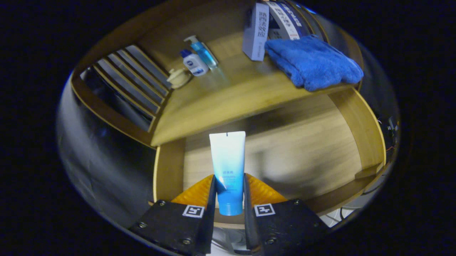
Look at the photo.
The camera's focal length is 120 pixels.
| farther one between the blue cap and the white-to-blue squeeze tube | The blue cap |
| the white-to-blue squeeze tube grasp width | 0.034 metres |
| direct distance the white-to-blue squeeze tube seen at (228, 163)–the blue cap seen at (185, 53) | 0.392 metres |
